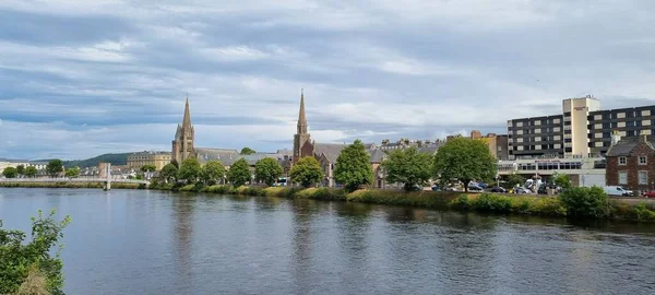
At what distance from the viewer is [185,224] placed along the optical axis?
63.3 meters

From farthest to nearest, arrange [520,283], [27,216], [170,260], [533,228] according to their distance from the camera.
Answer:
[27,216] > [533,228] > [170,260] > [520,283]

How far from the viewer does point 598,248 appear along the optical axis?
43.4 meters

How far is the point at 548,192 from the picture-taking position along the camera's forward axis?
78.5 metres

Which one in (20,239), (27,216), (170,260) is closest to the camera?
(20,239)

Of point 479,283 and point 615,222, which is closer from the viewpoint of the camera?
point 479,283

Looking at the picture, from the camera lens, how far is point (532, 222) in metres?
62.8

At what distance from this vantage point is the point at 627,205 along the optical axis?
63094 millimetres

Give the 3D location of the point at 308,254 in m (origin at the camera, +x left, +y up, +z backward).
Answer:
(1.57, -8.72, -43.25)

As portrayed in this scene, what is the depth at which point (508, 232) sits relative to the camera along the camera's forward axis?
5412 cm

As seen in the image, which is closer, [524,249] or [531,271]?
[531,271]

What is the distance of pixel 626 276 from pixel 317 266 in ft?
66.7

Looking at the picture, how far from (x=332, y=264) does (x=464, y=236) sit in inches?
715

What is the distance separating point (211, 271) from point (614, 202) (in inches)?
2035

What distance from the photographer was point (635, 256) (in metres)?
40.0

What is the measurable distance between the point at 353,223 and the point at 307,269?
2726 cm

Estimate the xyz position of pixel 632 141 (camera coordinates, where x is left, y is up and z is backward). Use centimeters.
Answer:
(-4478, 88, -7744)

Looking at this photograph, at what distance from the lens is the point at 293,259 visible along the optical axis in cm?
4084

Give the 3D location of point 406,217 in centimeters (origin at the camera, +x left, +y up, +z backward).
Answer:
(-1057, -940, -7044)

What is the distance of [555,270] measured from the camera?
36062mm

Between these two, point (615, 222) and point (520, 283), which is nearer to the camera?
point (520, 283)

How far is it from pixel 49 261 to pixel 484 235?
4091 centimetres

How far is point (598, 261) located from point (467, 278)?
1115 cm
